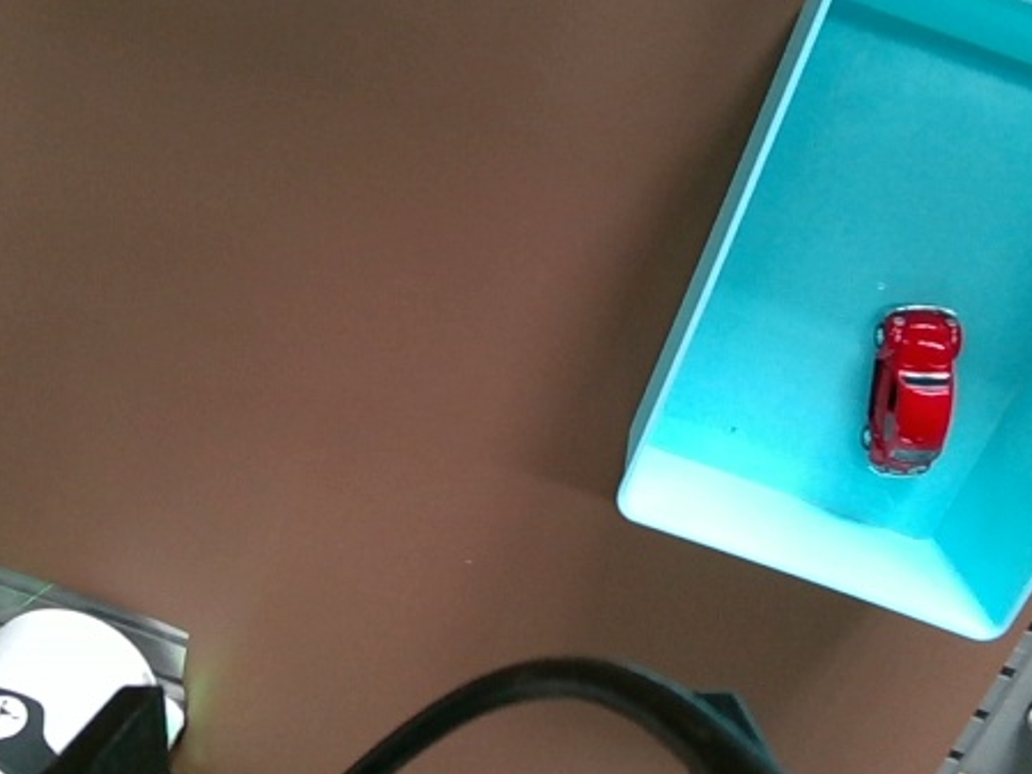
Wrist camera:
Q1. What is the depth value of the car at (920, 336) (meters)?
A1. 0.521 m

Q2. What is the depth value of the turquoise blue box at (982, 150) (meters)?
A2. 0.503 m

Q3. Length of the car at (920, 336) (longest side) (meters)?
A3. 0.102 m

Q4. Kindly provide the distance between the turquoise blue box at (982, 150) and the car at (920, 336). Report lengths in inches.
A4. 4.3 in

